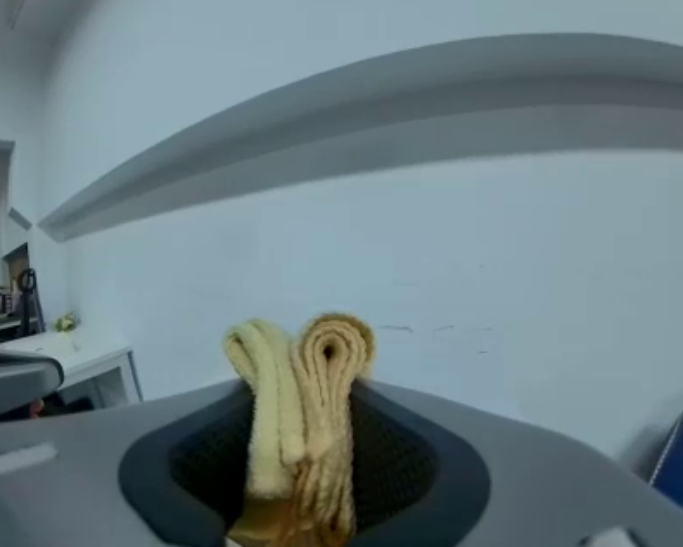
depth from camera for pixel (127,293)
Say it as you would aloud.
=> Ninety-six centimetres
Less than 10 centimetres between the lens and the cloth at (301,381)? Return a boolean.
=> True
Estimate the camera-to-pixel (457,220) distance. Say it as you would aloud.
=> Fifty-one centimetres
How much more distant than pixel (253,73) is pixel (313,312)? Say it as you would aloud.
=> Twenty-one centimetres
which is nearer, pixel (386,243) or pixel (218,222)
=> Pixel (386,243)
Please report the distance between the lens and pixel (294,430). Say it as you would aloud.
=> Eight centimetres
